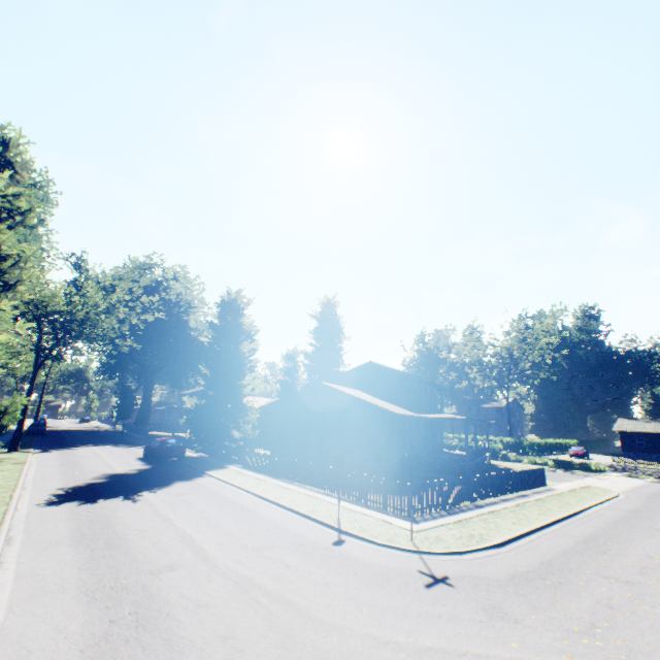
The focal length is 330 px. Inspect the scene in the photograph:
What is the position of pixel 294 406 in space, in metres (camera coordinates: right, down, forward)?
(-3.03, 6.54, 28.09)

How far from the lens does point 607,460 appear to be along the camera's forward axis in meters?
48.7

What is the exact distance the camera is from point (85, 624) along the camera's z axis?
5.77m

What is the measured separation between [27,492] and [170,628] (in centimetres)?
1375

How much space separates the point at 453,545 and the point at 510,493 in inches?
455

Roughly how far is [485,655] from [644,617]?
4291 millimetres

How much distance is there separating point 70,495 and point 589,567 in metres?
19.2

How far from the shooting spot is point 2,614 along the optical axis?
236 inches

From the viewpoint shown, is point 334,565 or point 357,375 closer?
point 334,565

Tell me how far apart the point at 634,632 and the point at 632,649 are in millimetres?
713

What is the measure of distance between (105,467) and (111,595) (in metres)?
18.2

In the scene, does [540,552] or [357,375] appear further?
[357,375]

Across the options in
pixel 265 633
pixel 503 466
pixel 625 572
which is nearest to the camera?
pixel 265 633

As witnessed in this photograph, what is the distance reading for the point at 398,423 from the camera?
88.5ft

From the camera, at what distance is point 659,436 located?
52.7 metres

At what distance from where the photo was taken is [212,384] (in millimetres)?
30125

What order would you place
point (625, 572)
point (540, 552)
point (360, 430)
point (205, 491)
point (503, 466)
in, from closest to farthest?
point (625, 572) → point (540, 552) → point (205, 491) → point (360, 430) → point (503, 466)

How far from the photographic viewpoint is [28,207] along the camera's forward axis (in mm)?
15688

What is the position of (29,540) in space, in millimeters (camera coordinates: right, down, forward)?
(-8469, 5941, 9297)

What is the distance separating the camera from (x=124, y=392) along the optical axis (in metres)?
51.5

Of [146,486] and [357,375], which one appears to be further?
[357,375]

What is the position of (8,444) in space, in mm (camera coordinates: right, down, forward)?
(-29234, 10464, 30031)

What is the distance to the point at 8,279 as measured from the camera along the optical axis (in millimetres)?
14242
